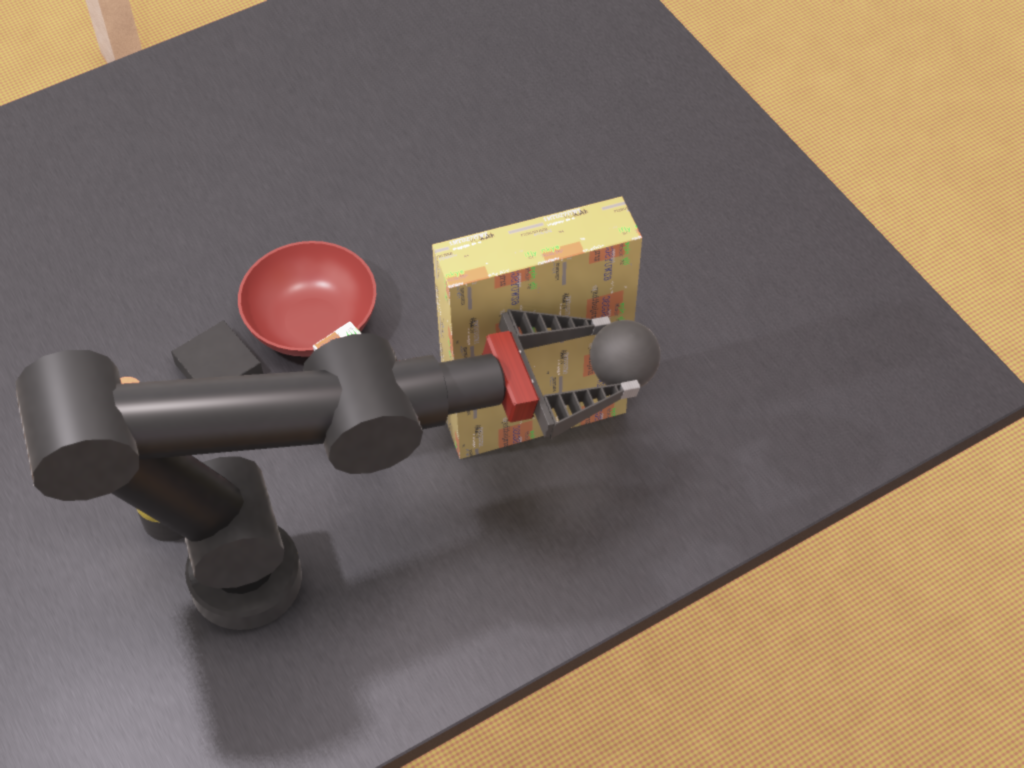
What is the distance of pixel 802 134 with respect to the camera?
317.1 cm

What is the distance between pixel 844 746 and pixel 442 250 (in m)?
1.312

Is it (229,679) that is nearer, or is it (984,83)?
(229,679)

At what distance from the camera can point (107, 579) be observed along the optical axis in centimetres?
162.2

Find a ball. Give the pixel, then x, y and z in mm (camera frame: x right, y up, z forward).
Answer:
[625, 353], at (105, 28, 1481)

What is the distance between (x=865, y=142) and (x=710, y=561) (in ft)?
5.694

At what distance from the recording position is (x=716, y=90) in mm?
2005

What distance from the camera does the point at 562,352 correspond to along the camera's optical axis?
159.9 centimetres

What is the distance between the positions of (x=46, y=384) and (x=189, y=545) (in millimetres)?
253

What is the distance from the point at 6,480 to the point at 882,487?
3.019ft

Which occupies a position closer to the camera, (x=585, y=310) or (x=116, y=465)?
(x=116, y=465)

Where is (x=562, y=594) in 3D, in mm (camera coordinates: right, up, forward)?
(51, -211, 1608)

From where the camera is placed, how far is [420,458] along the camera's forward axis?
5.580 feet

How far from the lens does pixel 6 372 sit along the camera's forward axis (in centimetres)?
176.8

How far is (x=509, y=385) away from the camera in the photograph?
145.1 centimetres

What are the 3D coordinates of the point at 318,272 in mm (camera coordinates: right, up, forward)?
(-220, 127, 1822)

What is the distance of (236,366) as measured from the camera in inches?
68.44
